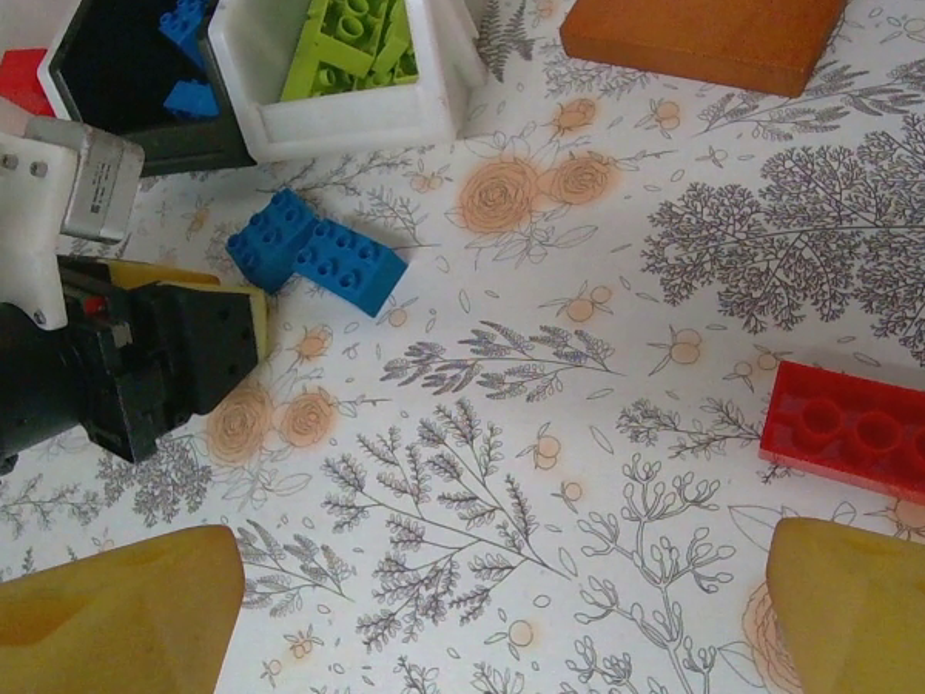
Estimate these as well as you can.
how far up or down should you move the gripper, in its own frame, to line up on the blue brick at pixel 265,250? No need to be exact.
The gripper should go 1 inch down.
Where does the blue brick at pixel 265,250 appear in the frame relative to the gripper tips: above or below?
The blue brick at pixel 265,250 appears above the gripper tips in the frame.
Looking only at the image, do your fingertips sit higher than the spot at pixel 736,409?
No.
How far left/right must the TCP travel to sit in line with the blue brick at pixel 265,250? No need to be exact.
5 inches left, approximately.
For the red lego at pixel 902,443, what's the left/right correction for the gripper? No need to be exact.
5 inches right, more or less.
